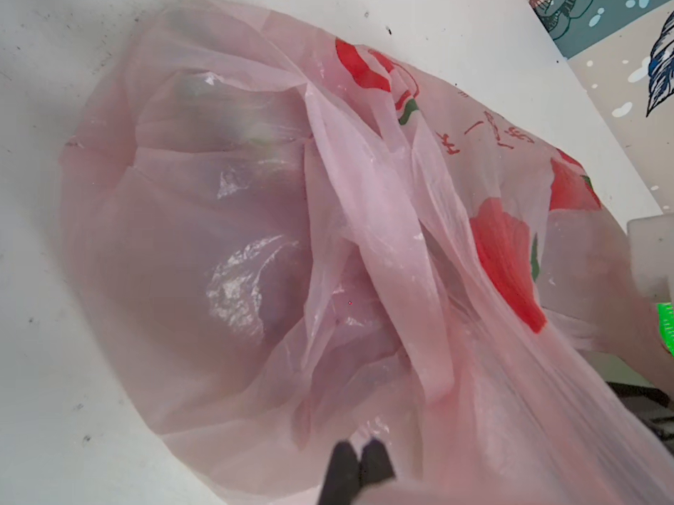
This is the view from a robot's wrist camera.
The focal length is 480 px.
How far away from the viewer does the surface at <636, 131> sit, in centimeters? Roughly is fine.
67 centimeters.
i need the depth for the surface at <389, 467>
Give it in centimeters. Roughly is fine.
9 centimeters.
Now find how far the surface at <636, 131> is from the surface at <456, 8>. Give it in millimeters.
407 millimeters.
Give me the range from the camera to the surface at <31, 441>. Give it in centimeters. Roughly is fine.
18 centimeters.
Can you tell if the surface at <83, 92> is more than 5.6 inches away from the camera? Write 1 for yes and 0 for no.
1
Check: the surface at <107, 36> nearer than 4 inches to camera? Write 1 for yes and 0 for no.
0
